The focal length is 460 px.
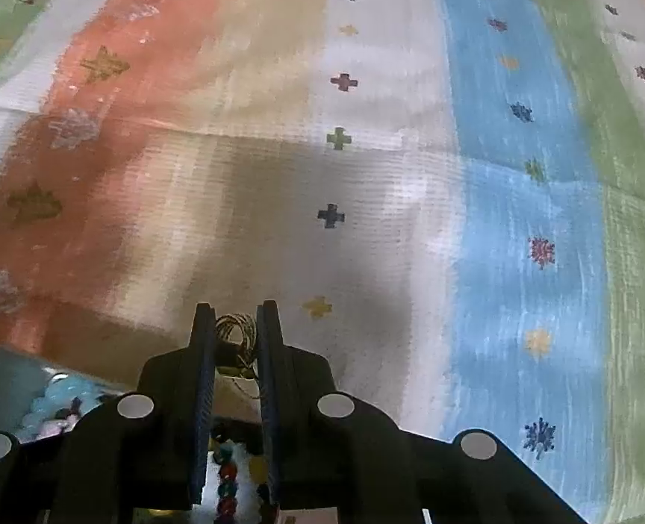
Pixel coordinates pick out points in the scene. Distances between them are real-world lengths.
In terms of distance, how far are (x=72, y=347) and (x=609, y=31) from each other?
57.8 centimetres

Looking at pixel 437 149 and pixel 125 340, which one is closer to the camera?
pixel 125 340

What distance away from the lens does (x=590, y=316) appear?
259 millimetres

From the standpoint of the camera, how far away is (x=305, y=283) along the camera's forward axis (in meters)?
0.256

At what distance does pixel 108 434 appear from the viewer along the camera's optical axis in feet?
0.228

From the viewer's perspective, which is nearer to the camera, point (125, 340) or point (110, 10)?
point (125, 340)

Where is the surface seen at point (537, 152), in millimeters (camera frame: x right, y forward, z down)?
(160, 303, -74)

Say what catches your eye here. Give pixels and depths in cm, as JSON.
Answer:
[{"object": "pale blue beads", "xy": [52, 404], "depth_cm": 20.3}]

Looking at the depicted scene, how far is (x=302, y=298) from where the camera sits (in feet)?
0.828

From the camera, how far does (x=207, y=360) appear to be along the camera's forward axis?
0.102 meters

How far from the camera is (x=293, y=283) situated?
25.6 centimetres

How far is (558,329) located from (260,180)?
0.209 m

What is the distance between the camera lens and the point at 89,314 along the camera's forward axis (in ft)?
0.768

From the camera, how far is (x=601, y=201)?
0.961ft

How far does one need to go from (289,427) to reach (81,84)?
0.325 meters

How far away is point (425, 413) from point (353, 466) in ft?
0.568

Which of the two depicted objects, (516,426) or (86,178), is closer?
(516,426)

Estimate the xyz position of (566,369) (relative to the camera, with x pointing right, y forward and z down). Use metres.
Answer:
(0.149, 0.245, 0.067)
